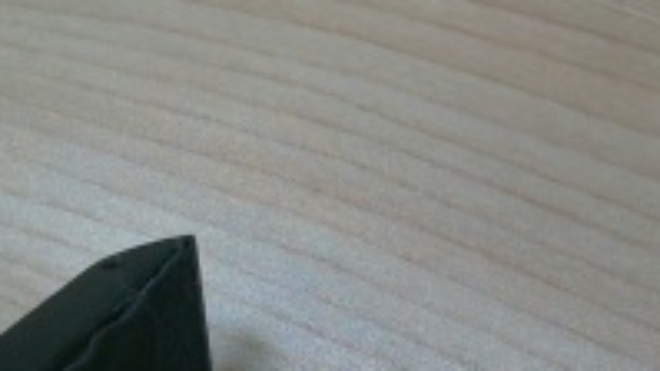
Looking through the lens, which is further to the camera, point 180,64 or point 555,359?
point 180,64

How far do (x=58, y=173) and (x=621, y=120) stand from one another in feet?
0.30

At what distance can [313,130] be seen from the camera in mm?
121

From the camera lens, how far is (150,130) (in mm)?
127

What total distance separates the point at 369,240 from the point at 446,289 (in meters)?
0.01

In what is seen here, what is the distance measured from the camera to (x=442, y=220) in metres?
0.11

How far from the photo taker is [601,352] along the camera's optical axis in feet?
0.31

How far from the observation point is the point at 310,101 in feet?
0.41

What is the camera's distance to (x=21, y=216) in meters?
0.12

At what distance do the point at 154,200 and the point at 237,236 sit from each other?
0.01 m

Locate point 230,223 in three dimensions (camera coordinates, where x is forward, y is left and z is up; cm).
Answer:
(11.5, 1.5, -0.6)

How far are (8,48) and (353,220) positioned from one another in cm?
7.3

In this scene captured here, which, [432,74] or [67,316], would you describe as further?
[432,74]

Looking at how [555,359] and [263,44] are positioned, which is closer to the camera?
[555,359]

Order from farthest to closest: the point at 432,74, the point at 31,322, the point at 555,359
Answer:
the point at 432,74 → the point at 555,359 → the point at 31,322

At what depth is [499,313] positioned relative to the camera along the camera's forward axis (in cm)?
10.0

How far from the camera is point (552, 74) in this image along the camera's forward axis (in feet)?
0.39

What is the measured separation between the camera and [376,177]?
0.377ft

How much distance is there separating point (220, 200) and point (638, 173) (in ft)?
0.21

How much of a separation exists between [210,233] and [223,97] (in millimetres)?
26

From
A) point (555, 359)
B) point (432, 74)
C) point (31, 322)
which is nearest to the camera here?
point (31, 322)

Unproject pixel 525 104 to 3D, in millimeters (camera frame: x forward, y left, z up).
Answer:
(117, -32, 14)

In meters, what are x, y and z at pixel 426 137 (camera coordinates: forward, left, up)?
(0.117, -0.016, 0.008)
